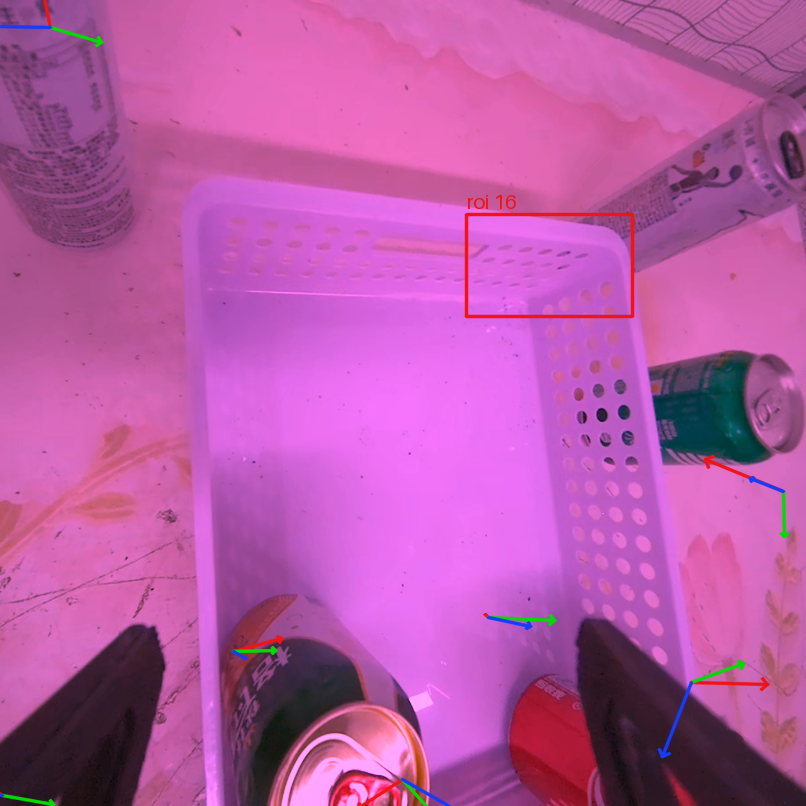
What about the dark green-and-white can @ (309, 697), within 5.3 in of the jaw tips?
Yes.
